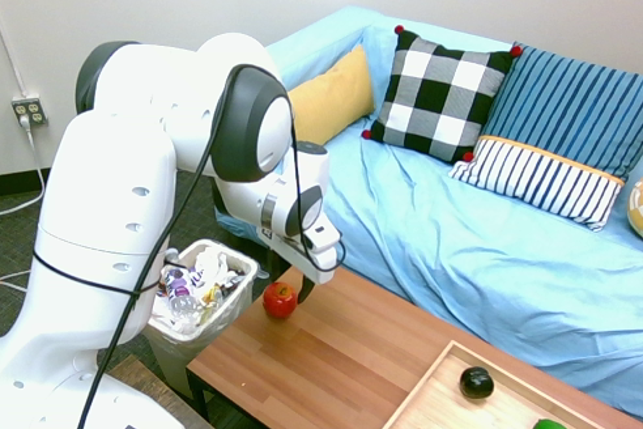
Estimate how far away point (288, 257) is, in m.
1.057
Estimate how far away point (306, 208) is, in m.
0.859
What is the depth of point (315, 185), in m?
0.896
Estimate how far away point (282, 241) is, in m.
1.053
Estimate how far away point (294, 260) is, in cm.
104.4
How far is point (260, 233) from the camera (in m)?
1.107
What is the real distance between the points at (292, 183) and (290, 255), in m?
0.214
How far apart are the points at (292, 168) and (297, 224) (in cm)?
10.0
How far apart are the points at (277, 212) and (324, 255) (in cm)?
16.6
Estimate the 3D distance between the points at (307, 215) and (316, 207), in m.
0.034
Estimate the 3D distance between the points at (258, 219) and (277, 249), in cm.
20.1
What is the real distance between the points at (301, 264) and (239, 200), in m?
0.217
